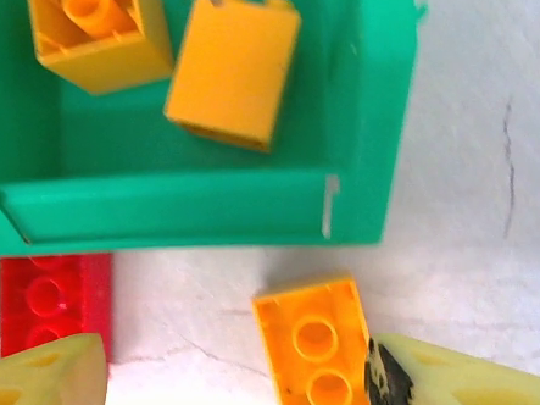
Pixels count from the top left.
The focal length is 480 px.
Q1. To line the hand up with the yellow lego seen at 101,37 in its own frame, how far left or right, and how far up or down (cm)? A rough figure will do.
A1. Left by 4 cm, up by 5 cm

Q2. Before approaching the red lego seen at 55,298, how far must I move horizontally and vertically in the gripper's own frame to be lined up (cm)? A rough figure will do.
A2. Left by 6 cm, down by 3 cm

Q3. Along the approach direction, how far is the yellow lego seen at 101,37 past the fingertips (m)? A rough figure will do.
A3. Around 0.08 m

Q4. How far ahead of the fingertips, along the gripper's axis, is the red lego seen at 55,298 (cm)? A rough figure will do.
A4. Around 6 cm

